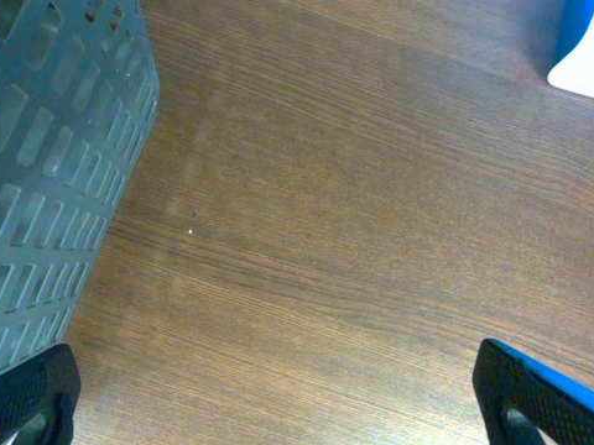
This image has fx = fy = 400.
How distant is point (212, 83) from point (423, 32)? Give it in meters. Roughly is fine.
0.22 meters
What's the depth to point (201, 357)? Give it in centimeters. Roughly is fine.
35 centimeters
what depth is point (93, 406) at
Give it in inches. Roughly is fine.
13 inches
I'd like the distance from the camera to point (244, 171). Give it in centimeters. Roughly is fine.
37 centimeters
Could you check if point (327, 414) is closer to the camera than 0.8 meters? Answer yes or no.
Yes
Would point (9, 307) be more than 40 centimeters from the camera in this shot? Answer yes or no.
No
